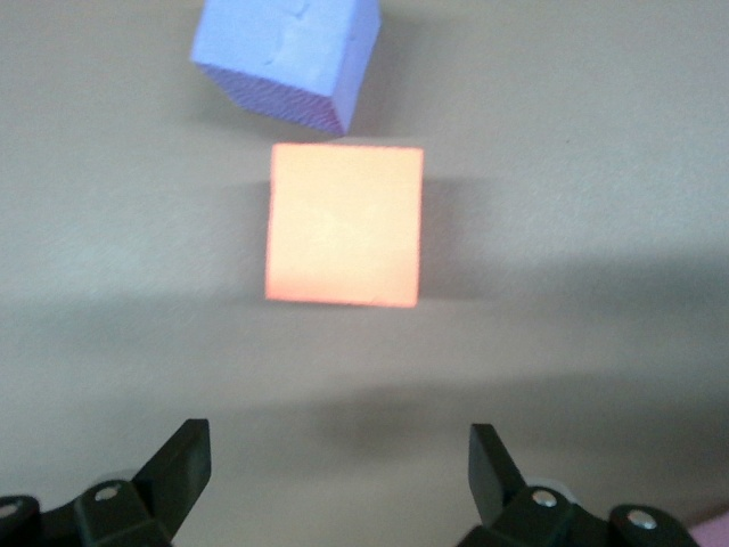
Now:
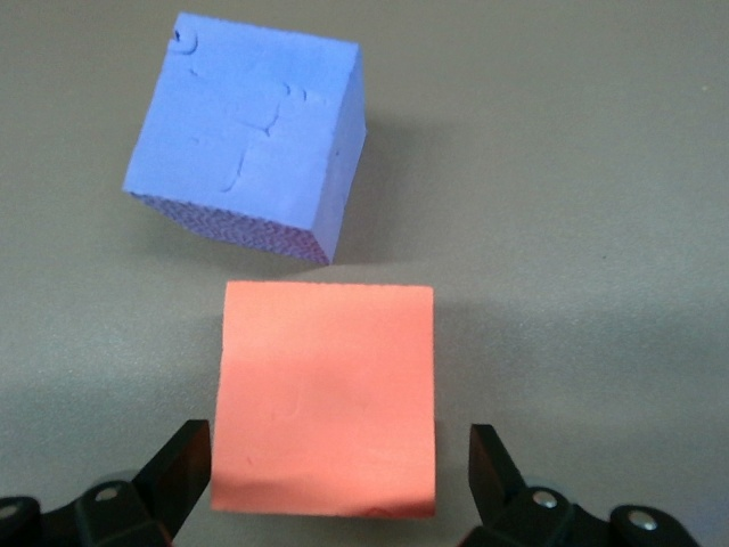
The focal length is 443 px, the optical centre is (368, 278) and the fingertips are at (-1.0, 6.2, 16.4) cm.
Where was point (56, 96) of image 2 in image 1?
out of view
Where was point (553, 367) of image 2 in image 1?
[515, 226]
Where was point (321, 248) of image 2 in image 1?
[338, 117]
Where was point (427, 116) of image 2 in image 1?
[433, 11]
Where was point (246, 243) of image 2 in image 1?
[280, 113]
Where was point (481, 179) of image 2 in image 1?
[473, 69]
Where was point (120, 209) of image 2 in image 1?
[177, 82]
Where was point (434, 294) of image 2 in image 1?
[424, 156]
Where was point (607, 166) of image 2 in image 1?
[581, 63]
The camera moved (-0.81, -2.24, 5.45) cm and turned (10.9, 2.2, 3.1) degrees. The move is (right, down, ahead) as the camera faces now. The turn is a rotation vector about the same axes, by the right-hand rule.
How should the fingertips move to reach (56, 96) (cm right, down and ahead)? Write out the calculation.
Same point in image 1: out of view, so can't triangulate
Depth ≈ 19.9 cm
Right of the camera ≈ -14.2 cm
Down from the camera ≈ -8.3 cm
From the fingertips = (right, down, depth) - fingertips = (-14.2, -8.3, 19.9) - (-1.0, 6.2, 16.4) = (-13.2, -14.5, 3.5) cm
If I closed now, would that point be between the fingertips? no
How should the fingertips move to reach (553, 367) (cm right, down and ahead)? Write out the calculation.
Same point in image 1: (515, 226)
Lens distortion: small
With the camera's turn undone = (515, 226) rotated by (-10.9, -2.2, -3.1) degrees = (495, 303)
Parallax in y = 303 - 367 = -64 px
Pixels from centre = 303 - 278 = 25 px
Depth = (focal length × move down - pixels from centre × move ahead) / parallax = (443 × (-2.24) - 25 × 5.45) / (-64) = (-992.32 - 136.25) / (-64) = -1128.57 / (-64) = 17.6 cm
Right of the camera = (x - centre x) × depth / focal length = (553 - 368) × 17.6 / 443 = 7.3 cm
Down from the camera = (y - centre y) × depth / focal length = (367 - 278) × 17.6 / 443 = 3.5 cm
From the fingertips = (right, down, depth) - fingertips = (7.3, 3.5, 17.6) - (-1.0, 6.2, 16.4) = (8.3, -2.7, 1.2) cm
If I closed now, would that point be between the fingertips? no
